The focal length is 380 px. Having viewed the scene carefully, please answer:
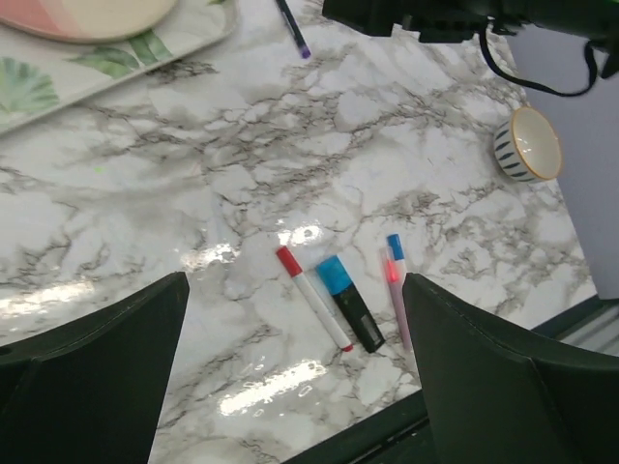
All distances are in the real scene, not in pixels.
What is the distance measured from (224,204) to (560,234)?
547 mm

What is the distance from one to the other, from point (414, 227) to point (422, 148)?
0.115 meters

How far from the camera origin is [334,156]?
43.0 centimetres

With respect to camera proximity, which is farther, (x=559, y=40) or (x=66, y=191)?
(x=559, y=40)

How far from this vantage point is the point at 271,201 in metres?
0.380

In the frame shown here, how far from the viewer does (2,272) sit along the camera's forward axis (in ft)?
0.878

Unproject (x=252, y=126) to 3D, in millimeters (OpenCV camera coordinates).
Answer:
(-61, -114, 390)

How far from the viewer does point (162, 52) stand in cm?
35.5

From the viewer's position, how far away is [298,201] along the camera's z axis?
395 mm

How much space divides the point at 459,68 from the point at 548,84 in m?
0.208

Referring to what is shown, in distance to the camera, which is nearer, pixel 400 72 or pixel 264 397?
pixel 264 397

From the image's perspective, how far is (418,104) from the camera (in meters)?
0.518

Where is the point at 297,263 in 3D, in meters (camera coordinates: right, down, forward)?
(-0.014, 0.026, 0.370)

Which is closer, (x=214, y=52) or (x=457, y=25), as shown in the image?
(x=457, y=25)

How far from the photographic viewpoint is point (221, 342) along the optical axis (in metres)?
0.327

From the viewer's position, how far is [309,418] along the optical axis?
34.8cm

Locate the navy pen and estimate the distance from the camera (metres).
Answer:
(293,28), 0.437 metres

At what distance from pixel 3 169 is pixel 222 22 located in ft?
0.824
